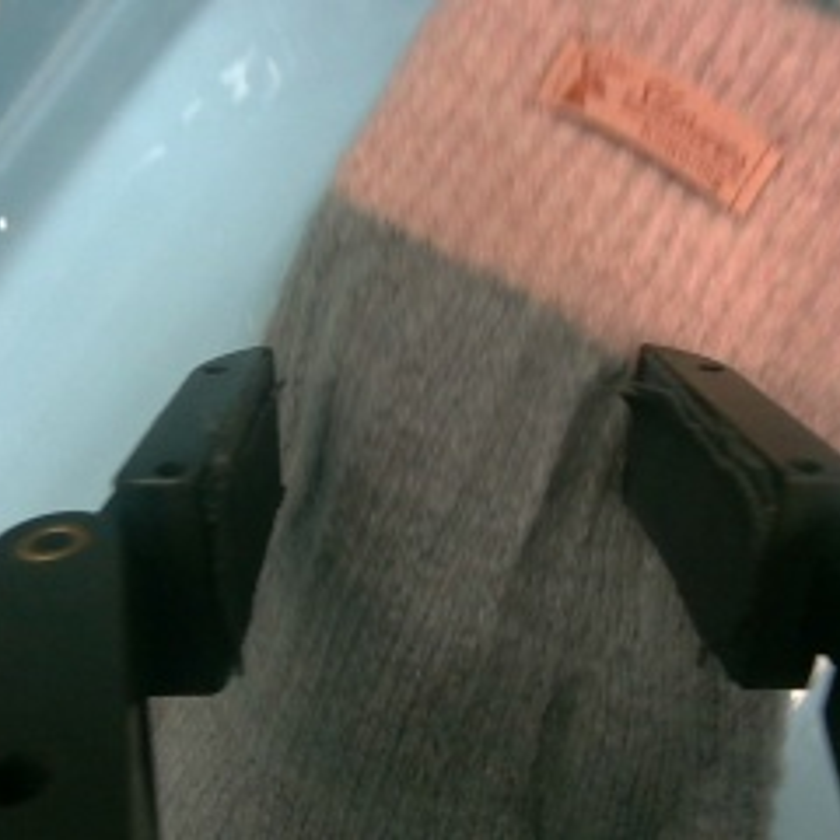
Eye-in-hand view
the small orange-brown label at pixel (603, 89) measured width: 1.2cm.
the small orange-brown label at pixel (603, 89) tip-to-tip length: 3.8cm.
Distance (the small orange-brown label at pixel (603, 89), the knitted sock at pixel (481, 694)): 9.5cm.
